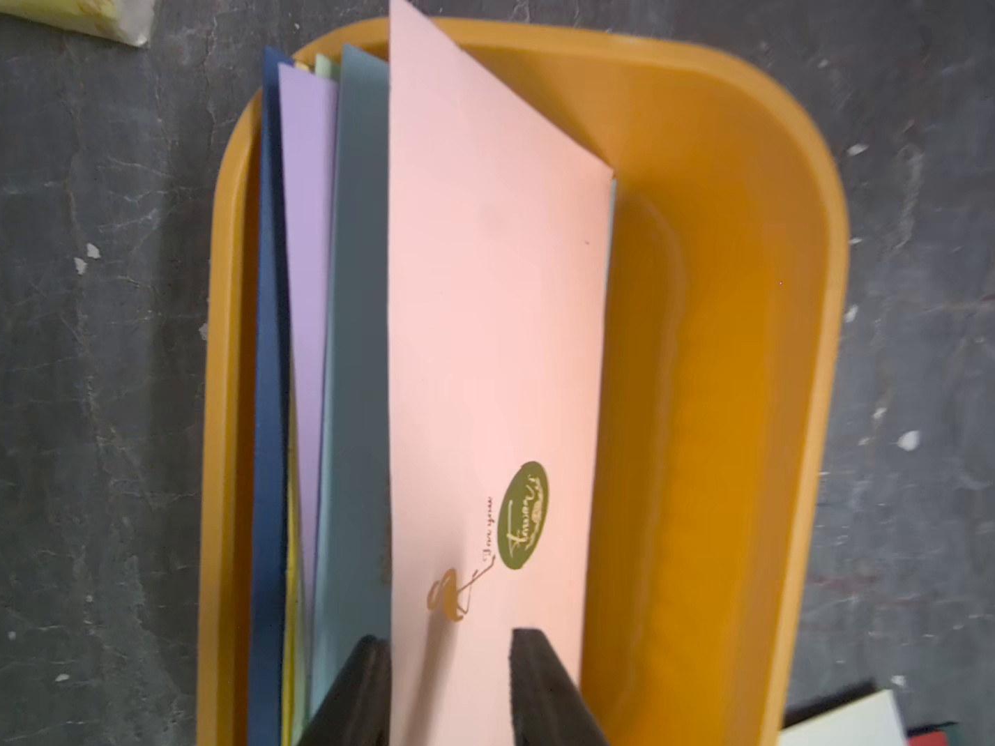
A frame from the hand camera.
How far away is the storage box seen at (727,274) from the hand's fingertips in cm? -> 14
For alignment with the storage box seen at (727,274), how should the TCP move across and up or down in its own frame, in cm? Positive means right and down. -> [9, -5]
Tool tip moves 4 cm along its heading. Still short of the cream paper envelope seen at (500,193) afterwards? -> Yes.
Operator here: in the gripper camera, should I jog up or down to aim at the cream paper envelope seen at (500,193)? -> up
